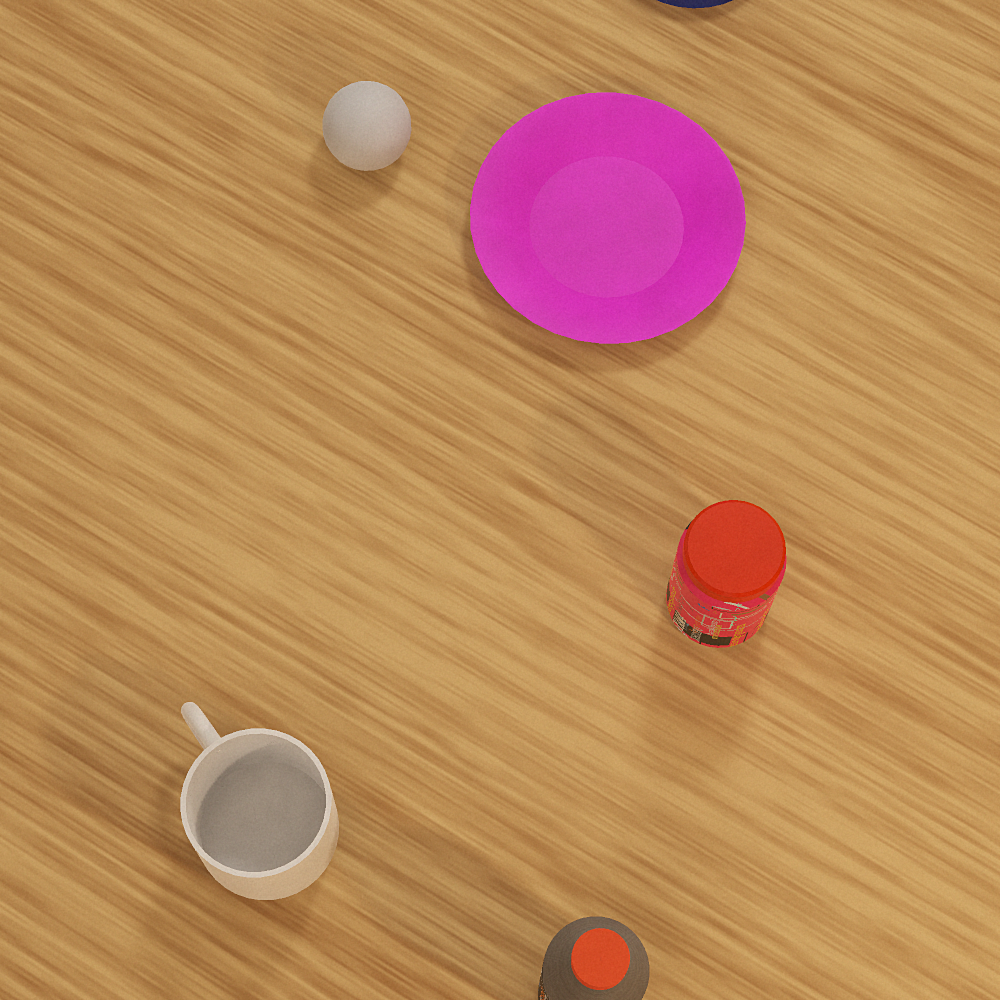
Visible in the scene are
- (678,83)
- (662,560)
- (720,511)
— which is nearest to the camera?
(720,511)

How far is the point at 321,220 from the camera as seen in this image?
5.059ft

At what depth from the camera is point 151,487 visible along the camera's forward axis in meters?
1.484

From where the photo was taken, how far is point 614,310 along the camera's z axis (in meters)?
1.514

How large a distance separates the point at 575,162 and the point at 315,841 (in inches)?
19.12

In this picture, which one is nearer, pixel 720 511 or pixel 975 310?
pixel 720 511

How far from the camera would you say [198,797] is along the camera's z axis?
138.8 centimetres

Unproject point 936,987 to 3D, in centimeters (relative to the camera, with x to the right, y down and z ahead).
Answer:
(25.3, 28.2, 139.2)

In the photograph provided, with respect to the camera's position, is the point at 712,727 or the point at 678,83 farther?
the point at 678,83

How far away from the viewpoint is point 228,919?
140.0cm

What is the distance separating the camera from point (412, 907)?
1404mm

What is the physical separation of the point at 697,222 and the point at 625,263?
5.4 centimetres

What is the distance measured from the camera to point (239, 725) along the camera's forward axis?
1.437 metres

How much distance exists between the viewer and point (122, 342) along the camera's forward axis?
1.514 m

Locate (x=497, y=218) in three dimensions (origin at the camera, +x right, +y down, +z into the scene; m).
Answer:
(-0.002, -0.179, 1.529)

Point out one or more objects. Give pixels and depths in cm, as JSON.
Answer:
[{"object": "ball", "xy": [366, 125], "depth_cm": 150.4}, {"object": "plate", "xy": [607, 218], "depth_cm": 154.0}]

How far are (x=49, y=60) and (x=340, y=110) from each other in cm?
21.1

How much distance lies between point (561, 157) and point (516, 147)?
0.101ft
